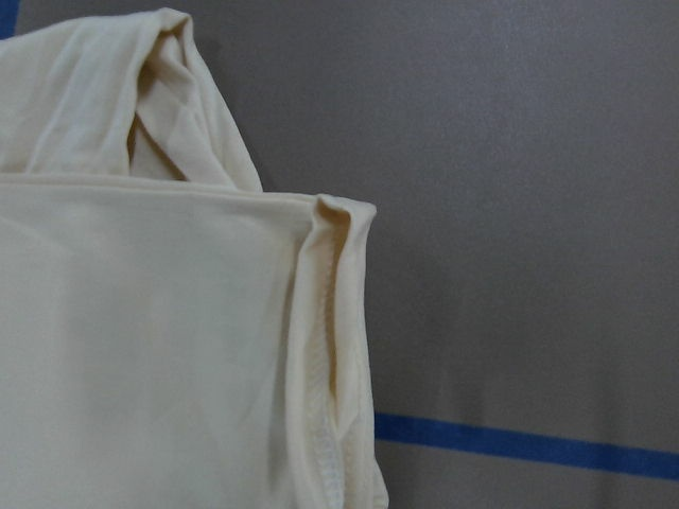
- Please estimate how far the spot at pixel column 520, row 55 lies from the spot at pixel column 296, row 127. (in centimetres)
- 9.4 centimetres.
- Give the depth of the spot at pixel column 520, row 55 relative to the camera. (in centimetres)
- 19.6 centimetres.
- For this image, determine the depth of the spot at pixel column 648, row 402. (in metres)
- 0.184 metres.
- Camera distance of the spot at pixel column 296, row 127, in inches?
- 7.7 inches.
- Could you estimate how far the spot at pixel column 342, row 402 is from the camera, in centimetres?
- 16.8 centimetres.
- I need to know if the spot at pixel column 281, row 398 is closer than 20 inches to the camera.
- Yes.
